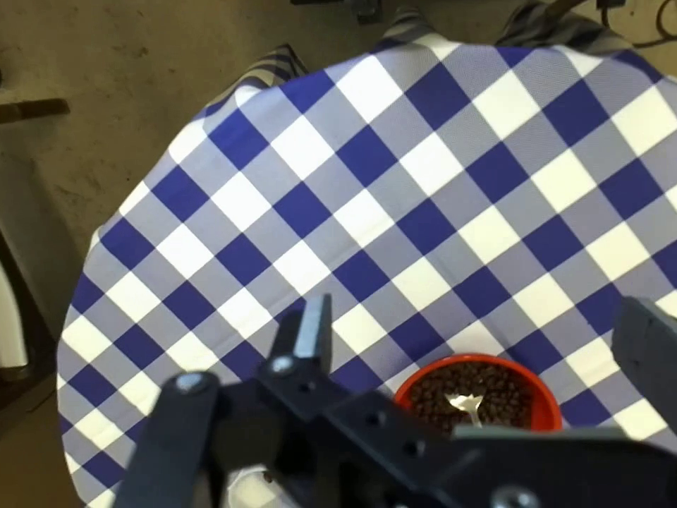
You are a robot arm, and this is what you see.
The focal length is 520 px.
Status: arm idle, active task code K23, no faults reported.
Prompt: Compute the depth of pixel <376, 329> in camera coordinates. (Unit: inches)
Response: 20.7 inches.

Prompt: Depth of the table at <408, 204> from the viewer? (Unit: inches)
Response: Around 18.8 inches.

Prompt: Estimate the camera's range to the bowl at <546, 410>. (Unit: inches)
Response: About 18.9 inches from the camera.

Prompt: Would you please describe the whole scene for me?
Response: A black gripper is held above a table with a blue and white checked tablecloth. Near the gripper is a red bowl of dark brown beans or pellets with a light-coloured utensil in it, and something whitish is partly hidden behind the gripper. A plain brownish floor can be seen beyond the table.

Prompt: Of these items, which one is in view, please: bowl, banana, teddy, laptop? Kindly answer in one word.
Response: Bowl

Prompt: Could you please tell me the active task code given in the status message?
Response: The active task code is K23.

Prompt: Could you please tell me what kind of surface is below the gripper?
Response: It is a table covered with a blue and white checked cloth.

